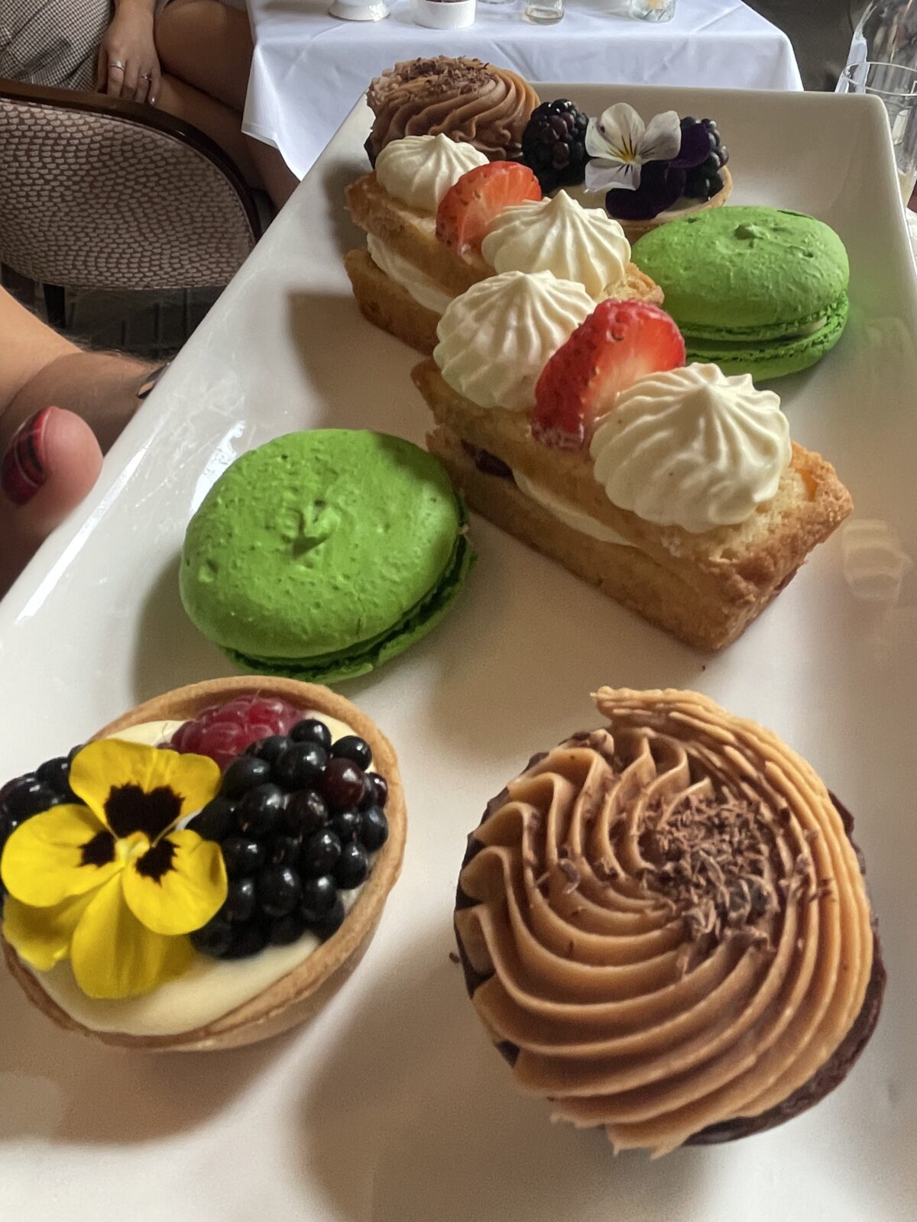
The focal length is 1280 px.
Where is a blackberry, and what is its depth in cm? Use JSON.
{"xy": [286, 835], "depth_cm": 14.6}
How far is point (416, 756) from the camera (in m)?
0.182
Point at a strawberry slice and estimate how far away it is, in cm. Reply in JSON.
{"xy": [602, 368], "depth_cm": 18.7}
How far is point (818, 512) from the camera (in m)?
0.185
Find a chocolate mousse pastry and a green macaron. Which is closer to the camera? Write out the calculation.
Chocolate mousse pastry: at (672, 926), depth ≈ 13.8 cm
Green macaron: at (324, 554), depth ≈ 19.0 cm
Comparison: 13.8 < 19.0
Closer: chocolate mousse pastry
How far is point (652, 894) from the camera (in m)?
0.140
